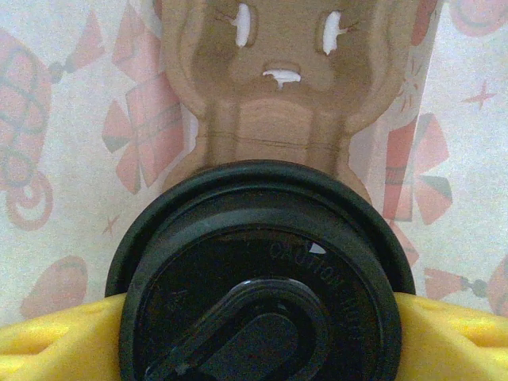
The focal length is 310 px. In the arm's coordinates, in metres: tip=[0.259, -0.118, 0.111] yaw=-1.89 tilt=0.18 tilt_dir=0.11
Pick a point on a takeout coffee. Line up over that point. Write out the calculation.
Takeout coffee: at (262, 254)
Spot straight below the gripper: (259, 306)
Offset right in the image ≈ 0.002 m
Offset up in the image ≈ 0.024 m
Image right, in the arm's axes = (cos(yaw), sin(yaw)) = (cos(-1.89), sin(-1.89)) = (-0.314, -0.949)
Image up, in the arm's axes = (-sin(yaw), cos(yaw)) = (0.949, -0.314)
Move = offset right × image right + offset up × image up = 0.002 × (-0.314, -0.949) + 0.024 × (0.949, -0.314) = (0.022, -0.009) m
Goal = tip + move = (0.259, -0.118) + (0.022, -0.009) = (0.281, -0.127) m
Length of the move = √(0.022² + (-0.009)²) = 0.024 m
Already lined up (within 0.02 m)? 0.024 ≥ 0.02, so no
